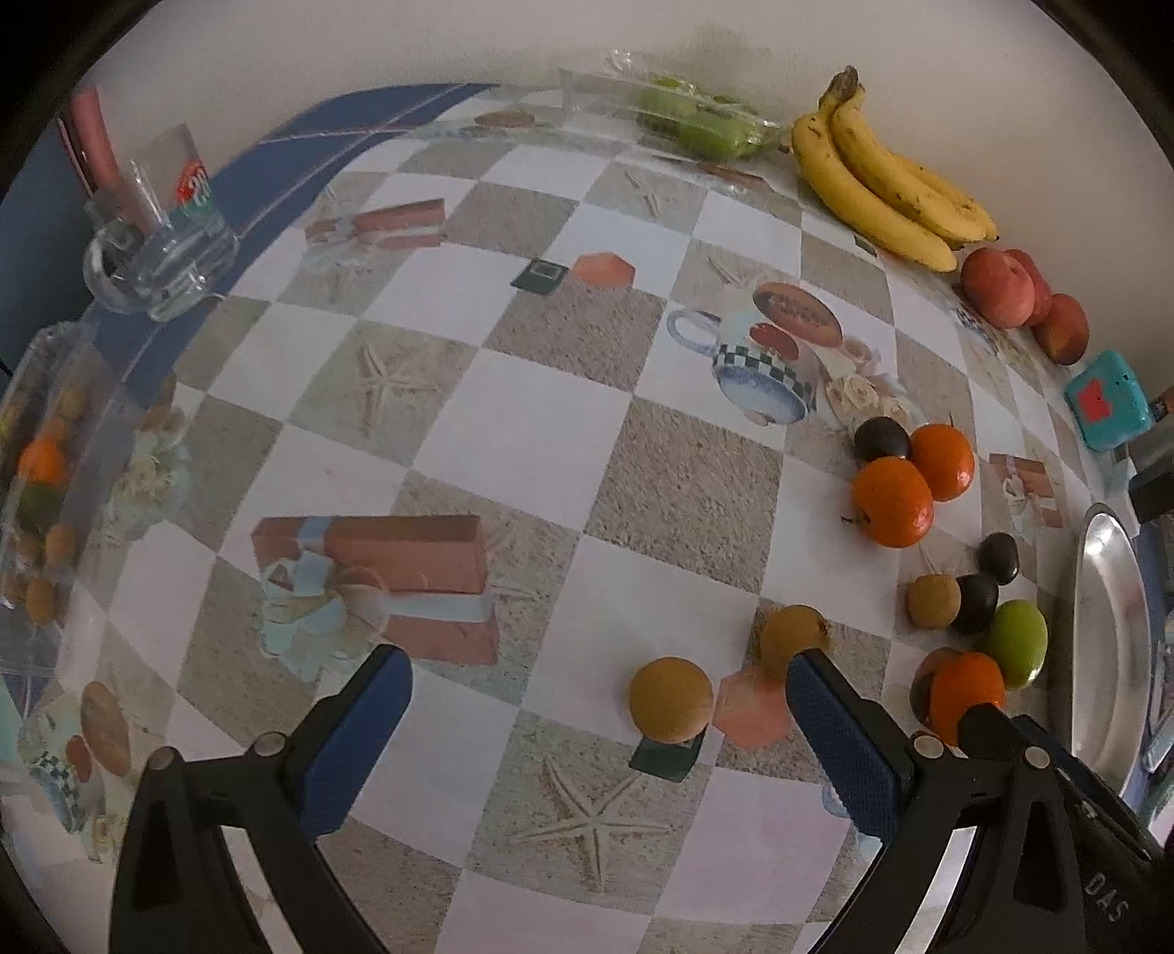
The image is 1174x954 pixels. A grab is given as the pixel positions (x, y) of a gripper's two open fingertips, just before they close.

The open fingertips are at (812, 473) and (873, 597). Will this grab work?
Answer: No

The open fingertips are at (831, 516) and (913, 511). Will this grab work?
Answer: Yes

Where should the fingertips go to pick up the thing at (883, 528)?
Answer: [[844, 458], [903, 572]]

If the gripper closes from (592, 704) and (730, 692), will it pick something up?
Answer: Yes

